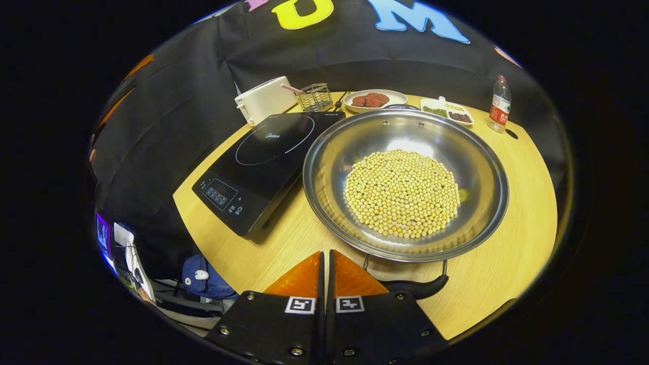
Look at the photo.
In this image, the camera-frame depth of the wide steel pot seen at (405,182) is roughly 218 mm.
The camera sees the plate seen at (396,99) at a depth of 441 mm.
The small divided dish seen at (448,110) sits 328 mm from the camera.
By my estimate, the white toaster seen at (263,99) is 456 mm from the camera.
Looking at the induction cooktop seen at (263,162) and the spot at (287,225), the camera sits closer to the spot at (287,225).
